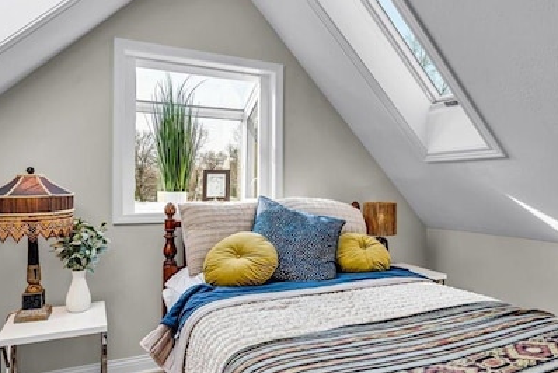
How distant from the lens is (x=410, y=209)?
367 centimetres

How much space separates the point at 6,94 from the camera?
2.44 metres

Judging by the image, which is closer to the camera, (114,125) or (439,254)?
(114,125)

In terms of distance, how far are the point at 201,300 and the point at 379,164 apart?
2.11m

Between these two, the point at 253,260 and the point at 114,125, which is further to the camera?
the point at 114,125

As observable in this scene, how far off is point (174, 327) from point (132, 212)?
1.02 metres

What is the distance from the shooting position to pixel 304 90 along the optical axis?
3.24 metres

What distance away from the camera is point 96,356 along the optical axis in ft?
8.59

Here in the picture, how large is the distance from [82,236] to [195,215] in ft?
1.97

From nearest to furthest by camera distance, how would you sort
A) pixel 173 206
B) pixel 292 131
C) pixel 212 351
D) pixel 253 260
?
pixel 212 351, pixel 253 260, pixel 173 206, pixel 292 131

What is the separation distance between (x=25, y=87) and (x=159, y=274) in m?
1.34

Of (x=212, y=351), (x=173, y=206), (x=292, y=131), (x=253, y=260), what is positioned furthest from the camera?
(x=292, y=131)

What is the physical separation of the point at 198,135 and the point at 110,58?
2.39 feet

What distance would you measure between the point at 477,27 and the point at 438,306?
129cm

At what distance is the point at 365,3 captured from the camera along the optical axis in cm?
276

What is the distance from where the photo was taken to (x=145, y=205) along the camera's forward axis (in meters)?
2.87

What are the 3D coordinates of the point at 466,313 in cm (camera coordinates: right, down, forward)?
(77, 52, 166)

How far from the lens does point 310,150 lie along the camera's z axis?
10.6ft

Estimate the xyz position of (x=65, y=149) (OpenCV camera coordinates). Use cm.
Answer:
(-125, -22, 256)

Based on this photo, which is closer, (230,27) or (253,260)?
(253,260)

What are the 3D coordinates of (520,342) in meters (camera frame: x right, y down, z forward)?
(0.81, 0.52, 1.34)

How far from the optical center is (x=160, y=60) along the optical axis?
2.87 metres

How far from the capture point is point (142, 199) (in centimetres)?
288
